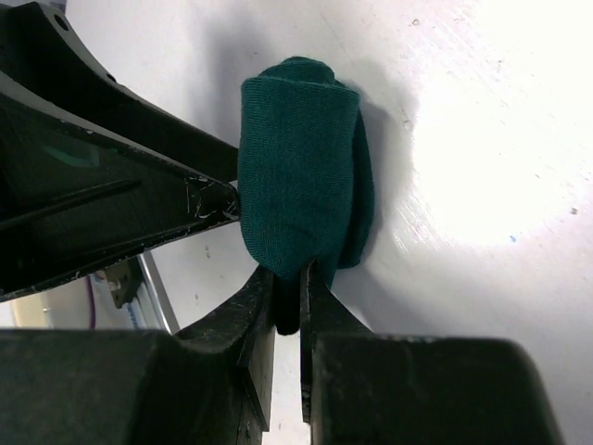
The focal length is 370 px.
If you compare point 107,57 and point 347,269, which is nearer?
point 347,269

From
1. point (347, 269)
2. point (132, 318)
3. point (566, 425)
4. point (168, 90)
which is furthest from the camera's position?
point (132, 318)

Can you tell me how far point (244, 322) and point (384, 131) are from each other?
3.42 inches

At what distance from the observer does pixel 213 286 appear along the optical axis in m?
0.24

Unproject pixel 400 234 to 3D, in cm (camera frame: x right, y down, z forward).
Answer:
(3.5, 0.5, 13.3)

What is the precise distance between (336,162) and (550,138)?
2.41 inches

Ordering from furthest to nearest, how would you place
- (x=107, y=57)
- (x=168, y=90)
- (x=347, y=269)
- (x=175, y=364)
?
(x=107, y=57) → (x=168, y=90) → (x=347, y=269) → (x=175, y=364)

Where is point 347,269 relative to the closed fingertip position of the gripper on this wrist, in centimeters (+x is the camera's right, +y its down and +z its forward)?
(2.4, 0.2, 0.4)

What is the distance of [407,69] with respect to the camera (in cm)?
12.4

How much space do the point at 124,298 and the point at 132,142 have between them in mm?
269

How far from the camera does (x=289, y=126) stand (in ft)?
0.38

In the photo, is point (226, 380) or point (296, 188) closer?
point (226, 380)

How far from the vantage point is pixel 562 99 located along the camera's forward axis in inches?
3.69

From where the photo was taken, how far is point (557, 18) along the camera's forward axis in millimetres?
93

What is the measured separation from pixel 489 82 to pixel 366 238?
0.07m

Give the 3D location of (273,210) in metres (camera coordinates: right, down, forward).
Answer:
(-0.010, -0.003, 0.123)

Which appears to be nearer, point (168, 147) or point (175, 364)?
point (175, 364)

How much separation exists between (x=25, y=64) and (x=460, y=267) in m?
0.20

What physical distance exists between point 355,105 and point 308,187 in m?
0.03

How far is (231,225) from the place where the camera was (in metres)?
0.21

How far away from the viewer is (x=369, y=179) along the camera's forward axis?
0.14m

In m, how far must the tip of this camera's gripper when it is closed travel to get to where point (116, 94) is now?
0.11

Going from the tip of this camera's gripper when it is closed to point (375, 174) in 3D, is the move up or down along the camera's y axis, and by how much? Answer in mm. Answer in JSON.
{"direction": "up", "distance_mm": 36}

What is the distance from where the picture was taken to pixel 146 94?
0.28m

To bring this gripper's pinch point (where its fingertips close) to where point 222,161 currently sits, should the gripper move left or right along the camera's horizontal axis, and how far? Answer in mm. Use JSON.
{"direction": "left", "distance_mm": 35}

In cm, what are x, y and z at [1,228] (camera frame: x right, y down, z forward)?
(-9.4, 0.2, 11.1)

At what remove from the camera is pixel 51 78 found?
0.532 ft
